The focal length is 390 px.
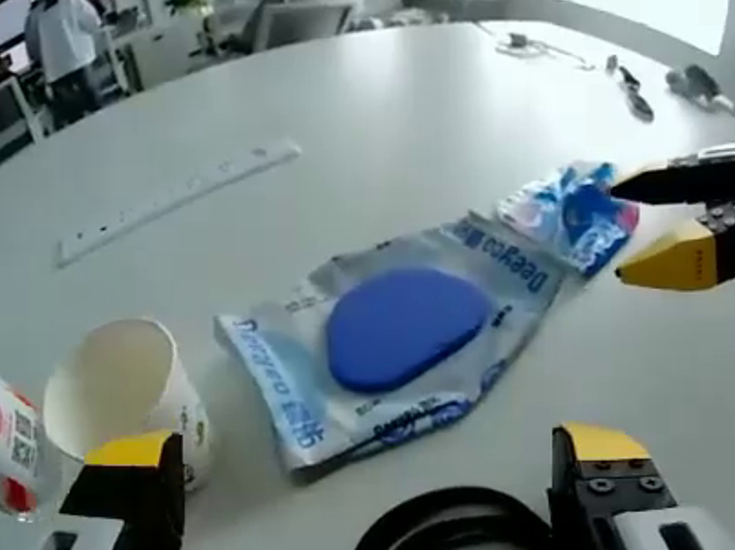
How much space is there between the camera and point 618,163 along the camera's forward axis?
41.1 cm

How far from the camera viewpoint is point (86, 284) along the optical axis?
28.7cm

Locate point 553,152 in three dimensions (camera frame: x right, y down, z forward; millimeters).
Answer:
(229, -149, 421)

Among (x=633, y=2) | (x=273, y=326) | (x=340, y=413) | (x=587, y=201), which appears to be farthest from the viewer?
(x=633, y=2)

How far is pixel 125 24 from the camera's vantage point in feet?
11.354

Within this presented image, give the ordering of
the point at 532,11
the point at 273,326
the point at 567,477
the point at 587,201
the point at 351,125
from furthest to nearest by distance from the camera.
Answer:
the point at 532,11
the point at 351,125
the point at 587,201
the point at 273,326
the point at 567,477

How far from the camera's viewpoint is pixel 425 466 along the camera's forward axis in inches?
7.27

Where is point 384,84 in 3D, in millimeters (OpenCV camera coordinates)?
(31, -319, 596)

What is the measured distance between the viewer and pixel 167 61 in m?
2.318

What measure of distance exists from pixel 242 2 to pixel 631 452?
10.769 feet

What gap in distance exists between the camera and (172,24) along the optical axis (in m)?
2.210

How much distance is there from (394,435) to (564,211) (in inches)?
8.84

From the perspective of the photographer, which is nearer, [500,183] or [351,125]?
[500,183]

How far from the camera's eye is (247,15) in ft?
7.823

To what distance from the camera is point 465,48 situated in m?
0.819

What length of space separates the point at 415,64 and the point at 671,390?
2.327 ft

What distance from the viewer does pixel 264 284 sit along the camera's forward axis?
11.09 inches

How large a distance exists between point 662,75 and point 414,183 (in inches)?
47.65

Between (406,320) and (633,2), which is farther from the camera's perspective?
(633,2)

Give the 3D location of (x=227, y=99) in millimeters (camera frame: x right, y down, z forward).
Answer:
(-241, -305, 592)

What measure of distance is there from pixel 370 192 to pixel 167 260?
196mm

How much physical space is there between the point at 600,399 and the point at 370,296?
165 mm
